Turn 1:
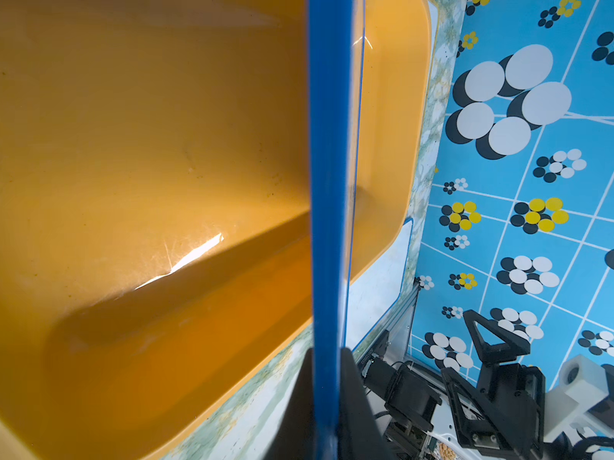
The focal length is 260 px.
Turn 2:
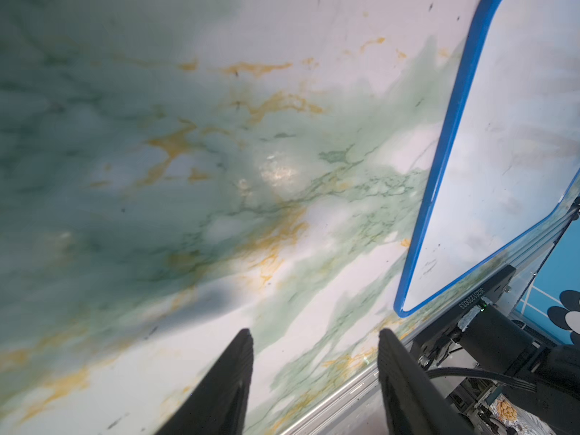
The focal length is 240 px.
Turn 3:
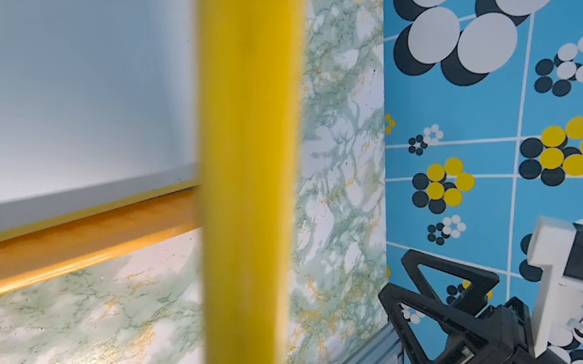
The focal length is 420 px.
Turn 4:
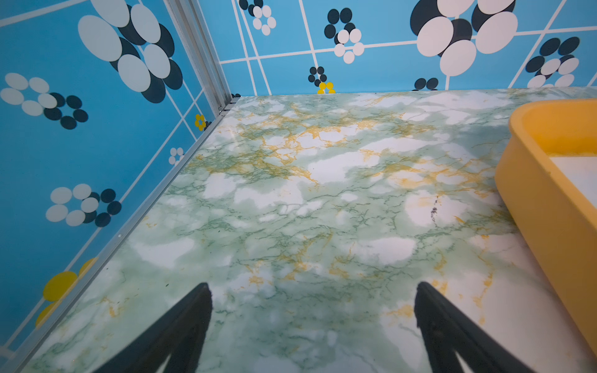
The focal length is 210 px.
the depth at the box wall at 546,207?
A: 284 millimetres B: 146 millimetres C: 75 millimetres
B: 146 millimetres
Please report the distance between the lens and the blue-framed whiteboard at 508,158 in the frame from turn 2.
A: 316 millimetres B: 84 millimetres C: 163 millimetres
C: 163 millimetres
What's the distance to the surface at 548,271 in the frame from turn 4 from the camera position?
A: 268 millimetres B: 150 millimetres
B: 150 millimetres
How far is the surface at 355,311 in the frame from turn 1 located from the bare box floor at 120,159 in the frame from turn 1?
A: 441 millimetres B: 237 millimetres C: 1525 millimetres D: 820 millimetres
A: 441 millimetres
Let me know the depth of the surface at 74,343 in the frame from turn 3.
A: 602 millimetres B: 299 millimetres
B: 299 millimetres
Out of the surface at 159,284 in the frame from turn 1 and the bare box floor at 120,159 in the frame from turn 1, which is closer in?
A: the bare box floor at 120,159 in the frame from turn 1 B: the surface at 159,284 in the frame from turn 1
A: the bare box floor at 120,159 in the frame from turn 1
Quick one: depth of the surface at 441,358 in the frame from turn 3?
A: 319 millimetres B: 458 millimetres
A: 319 millimetres
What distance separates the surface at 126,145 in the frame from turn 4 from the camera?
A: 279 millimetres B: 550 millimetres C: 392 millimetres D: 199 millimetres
A: 279 millimetres
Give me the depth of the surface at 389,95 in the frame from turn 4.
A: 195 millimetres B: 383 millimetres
B: 383 millimetres
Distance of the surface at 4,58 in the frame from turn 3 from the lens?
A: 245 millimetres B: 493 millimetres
A: 245 millimetres
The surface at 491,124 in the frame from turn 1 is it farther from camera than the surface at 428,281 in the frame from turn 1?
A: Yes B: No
B: No
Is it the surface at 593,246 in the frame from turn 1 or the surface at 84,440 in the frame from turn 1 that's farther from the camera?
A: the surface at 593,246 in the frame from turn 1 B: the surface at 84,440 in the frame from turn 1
A: the surface at 593,246 in the frame from turn 1
